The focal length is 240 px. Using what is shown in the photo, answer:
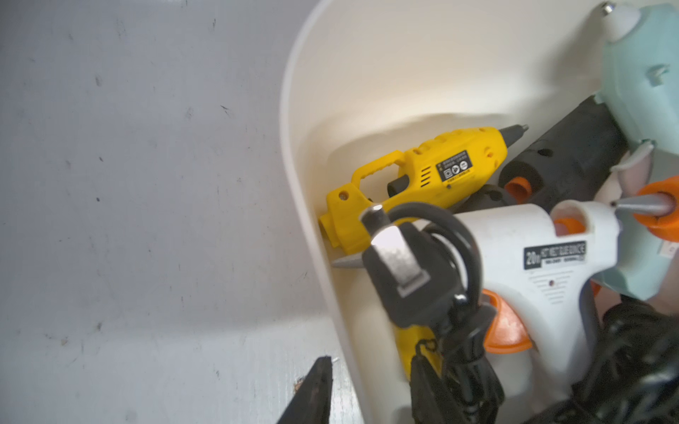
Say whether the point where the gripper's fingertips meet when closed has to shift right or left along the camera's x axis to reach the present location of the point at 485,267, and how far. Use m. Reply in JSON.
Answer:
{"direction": "right", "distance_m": 0.054}

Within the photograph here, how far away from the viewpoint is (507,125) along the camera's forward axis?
0.477 feet

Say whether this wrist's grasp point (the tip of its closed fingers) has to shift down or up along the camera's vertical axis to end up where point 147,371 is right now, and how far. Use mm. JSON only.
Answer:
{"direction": "down", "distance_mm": 23}

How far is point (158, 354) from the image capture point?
4.89 inches

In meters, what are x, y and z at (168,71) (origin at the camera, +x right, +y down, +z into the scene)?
(-0.103, -0.078, 0.133)

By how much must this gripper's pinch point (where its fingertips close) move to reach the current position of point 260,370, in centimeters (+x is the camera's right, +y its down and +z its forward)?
(-5.2, 2.8, 3.7)

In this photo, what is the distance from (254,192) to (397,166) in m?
0.084

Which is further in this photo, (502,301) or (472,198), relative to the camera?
(472,198)

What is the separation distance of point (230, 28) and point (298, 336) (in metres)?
0.174

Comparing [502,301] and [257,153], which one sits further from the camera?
[257,153]

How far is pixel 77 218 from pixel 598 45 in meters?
0.278

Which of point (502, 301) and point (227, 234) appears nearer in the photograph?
point (502, 301)

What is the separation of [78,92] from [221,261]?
11.0 centimetres

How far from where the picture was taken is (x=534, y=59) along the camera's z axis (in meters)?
0.127

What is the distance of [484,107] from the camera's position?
0.141 m

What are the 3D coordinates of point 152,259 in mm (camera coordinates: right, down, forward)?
(-106, 19, 126)

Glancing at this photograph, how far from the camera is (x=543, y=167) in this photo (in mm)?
122

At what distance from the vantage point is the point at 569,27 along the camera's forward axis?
115 mm

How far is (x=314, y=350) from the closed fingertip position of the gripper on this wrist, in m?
0.053

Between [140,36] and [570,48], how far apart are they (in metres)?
0.231

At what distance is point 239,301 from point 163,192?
6.9 cm

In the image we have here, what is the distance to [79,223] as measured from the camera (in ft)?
0.396

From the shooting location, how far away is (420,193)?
0.399ft

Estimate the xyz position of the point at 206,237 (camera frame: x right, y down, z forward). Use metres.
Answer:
(-0.080, 0.009, 0.131)

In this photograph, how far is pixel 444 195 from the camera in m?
0.125
